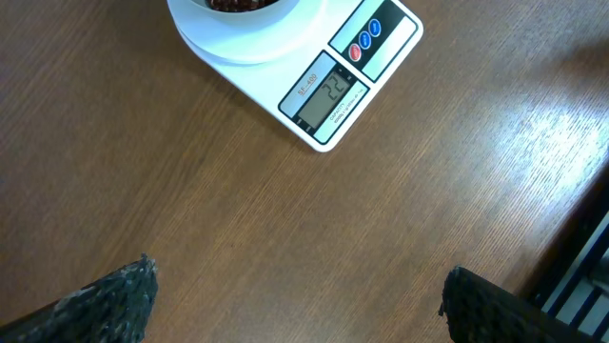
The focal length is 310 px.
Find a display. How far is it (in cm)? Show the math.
Pixel: (335, 86)
Edges: (306, 121), (342, 78)
Size in pixels = √((342 - 306)² + (121 - 78)²) = 56 px
Actual size ≈ 5.1 cm
Distance = focal length × actual size / size in pixels = 310 × 5.1 / 56 = 28.2 cm
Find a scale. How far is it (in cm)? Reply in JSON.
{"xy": [309, 53], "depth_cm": 27.7}
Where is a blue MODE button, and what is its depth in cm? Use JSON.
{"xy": [375, 24], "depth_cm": 28.0}
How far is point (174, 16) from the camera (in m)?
0.266
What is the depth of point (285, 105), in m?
0.277
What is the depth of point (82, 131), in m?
0.306
